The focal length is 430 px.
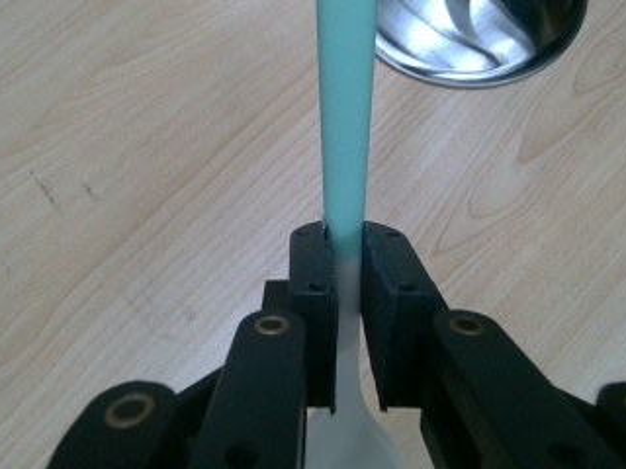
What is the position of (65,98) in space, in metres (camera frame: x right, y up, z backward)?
(-0.160, 0.088, -0.269)

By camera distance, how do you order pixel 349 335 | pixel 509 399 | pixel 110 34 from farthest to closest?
pixel 110 34
pixel 349 335
pixel 509 399

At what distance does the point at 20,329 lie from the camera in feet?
0.748

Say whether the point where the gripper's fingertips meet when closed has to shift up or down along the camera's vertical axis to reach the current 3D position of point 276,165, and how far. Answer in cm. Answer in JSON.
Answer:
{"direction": "up", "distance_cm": 4.8}

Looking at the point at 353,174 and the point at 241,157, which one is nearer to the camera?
the point at 353,174

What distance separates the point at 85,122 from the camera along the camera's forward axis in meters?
0.263

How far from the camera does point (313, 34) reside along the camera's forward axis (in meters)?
0.268

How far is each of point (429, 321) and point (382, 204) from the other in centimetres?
16.1

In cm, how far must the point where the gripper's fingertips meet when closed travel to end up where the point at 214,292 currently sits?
13.0

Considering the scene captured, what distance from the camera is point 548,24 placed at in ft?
0.836

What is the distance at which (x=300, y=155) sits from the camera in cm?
24.6

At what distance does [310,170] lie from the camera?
243 millimetres

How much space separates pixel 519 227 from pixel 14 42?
13.55 inches

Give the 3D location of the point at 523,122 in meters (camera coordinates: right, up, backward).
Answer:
(0.119, 0.064, -0.243)

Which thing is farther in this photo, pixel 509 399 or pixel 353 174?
pixel 353 174

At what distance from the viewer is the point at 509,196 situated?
9.09 inches

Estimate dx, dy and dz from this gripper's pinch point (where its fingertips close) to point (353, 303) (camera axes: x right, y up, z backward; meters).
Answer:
(0.004, -0.011, -0.001)

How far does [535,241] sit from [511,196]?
0.027m

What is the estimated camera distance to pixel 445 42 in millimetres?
255

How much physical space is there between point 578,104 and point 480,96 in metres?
0.054

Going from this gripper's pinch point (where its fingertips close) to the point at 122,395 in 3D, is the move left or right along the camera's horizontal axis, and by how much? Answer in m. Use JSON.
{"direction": "left", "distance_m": 0.033}

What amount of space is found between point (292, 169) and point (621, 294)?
0.180m

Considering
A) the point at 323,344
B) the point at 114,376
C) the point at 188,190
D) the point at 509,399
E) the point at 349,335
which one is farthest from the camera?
the point at 188,190

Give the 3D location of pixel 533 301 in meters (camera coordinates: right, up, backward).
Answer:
(0.110, -0.034, -0.214)

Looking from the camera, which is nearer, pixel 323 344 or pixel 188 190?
pixel 323 344

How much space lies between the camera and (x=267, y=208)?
0.782ft

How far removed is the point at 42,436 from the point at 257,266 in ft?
0.458
